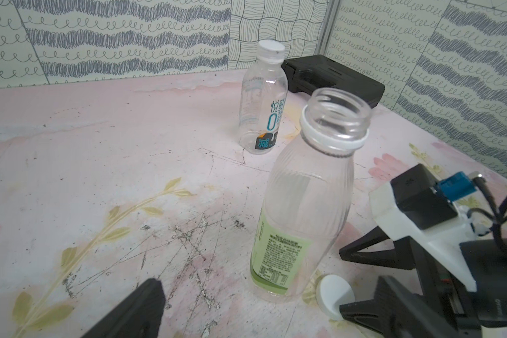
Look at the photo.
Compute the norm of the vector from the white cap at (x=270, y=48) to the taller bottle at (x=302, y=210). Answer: 240 millimetres.
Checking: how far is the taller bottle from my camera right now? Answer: 146 millimetres.
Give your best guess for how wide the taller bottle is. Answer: 58 millimetres.
